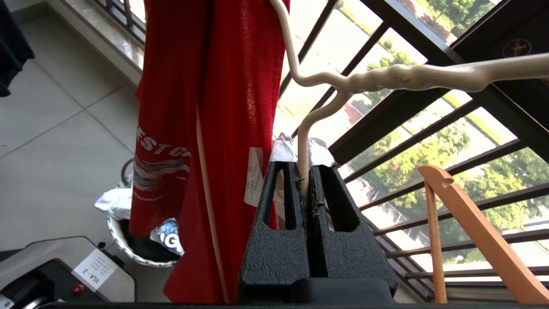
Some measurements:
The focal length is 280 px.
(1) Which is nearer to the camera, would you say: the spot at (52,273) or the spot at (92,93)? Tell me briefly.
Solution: The spot at (52,273) is the nearer one.
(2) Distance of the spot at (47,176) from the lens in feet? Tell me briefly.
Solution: Somewhere near 4.2 feet.
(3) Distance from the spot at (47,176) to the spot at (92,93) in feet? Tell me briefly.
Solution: Roughly 1.6 feet.
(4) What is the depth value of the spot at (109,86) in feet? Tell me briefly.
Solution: 5.0 feet or so.
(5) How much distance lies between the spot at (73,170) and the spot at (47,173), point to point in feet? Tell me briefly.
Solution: Estimated: 0.3 feet.
